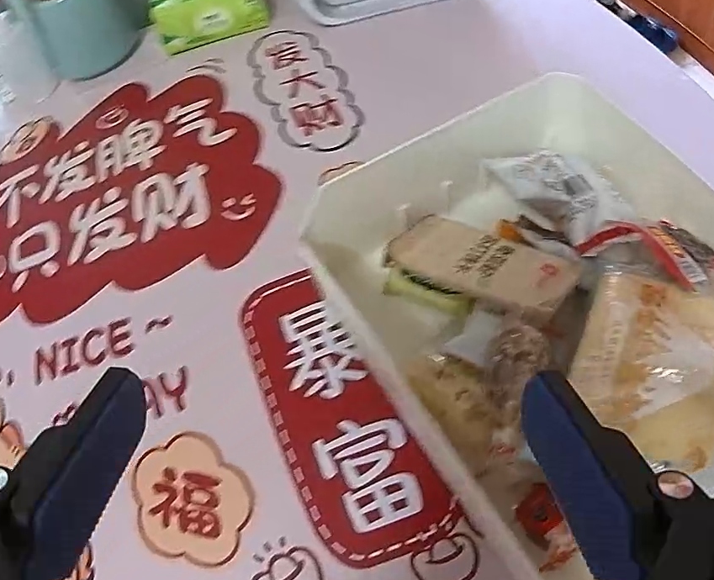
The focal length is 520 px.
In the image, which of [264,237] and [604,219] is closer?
[604,219]

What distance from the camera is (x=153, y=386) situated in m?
0.340

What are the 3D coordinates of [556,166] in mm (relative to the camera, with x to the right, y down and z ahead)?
(134, -79, 321)

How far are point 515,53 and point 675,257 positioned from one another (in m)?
0.329

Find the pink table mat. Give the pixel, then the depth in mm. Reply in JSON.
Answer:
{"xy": [180, 573], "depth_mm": 274}

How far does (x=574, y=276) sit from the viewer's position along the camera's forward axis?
300mm

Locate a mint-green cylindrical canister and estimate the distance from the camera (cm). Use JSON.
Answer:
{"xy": [81, 15], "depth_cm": 47.7}

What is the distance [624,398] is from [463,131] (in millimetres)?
199

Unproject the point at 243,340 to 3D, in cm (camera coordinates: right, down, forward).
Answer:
(-7.9, 3.6, 35.4)

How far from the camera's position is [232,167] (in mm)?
440

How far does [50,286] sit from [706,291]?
19.31 inches

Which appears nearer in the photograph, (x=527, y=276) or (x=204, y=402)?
(x=527, y=276)

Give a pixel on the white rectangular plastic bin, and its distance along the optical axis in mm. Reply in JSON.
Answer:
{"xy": [508, 104], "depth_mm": 337}

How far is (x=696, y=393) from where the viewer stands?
220 mm

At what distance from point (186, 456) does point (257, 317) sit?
111 mm

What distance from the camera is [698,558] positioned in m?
0.056

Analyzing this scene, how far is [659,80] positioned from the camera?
0.456 m

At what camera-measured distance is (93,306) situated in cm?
37.8

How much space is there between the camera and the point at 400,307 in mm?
349

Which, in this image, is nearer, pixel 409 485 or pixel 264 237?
pixel 409 485
